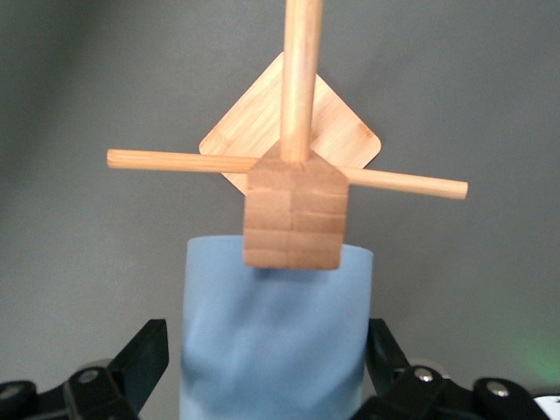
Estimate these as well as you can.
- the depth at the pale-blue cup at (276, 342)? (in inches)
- About 4.7 inches
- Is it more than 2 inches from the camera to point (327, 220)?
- Yes
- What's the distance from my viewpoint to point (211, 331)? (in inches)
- About 4.8 inches
